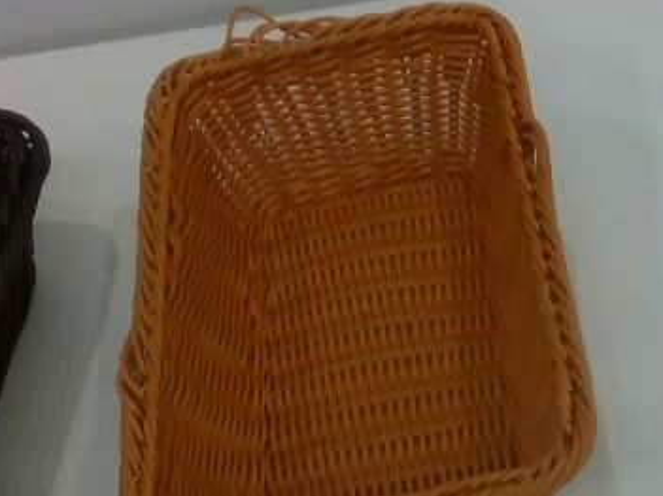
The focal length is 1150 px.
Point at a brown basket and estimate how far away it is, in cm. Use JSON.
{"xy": [354, 291], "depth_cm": 60.7}
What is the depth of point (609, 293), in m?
0.588
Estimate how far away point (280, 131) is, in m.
0.623
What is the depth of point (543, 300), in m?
0.498
